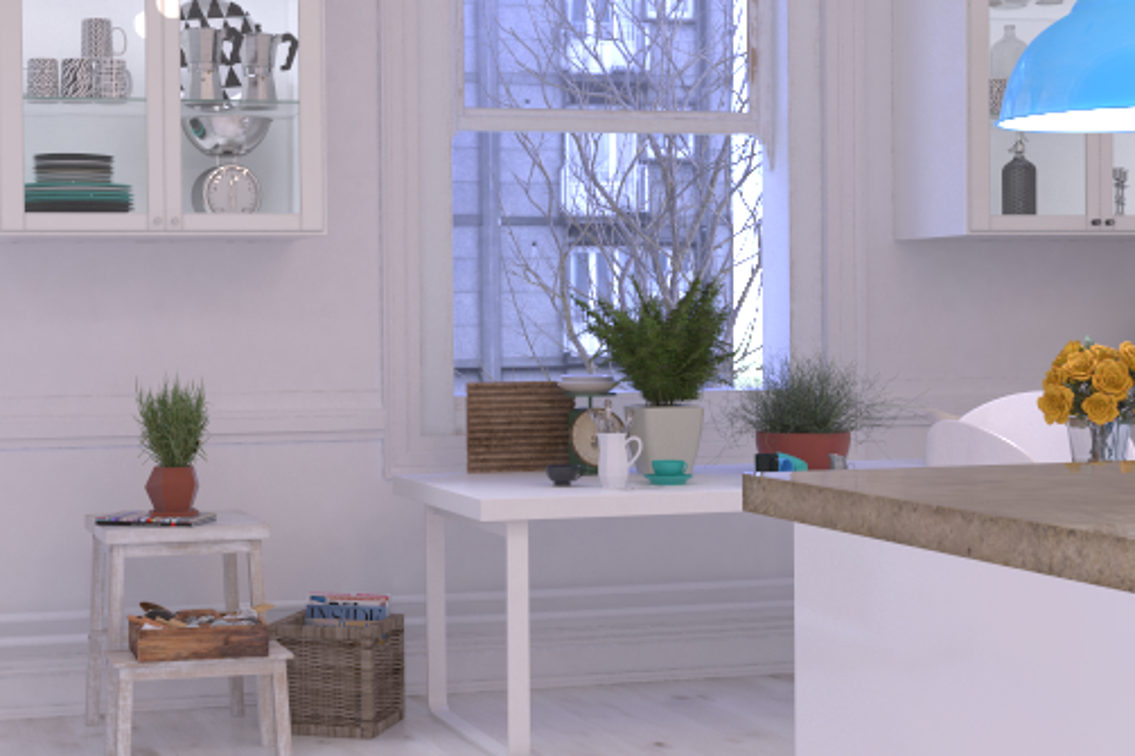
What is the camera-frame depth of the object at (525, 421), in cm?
525.0
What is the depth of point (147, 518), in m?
4.862
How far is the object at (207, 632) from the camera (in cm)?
465.6
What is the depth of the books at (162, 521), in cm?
486.6
